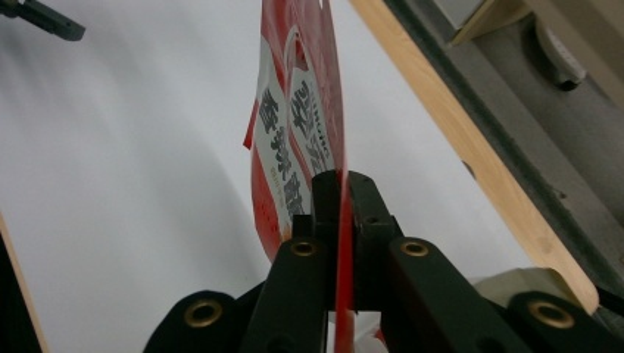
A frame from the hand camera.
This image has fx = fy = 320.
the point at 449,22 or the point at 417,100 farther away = point at 449,22
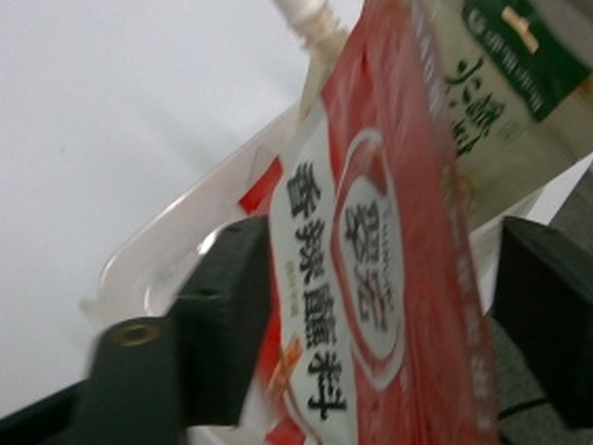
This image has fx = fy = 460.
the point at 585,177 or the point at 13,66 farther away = point at 585,177
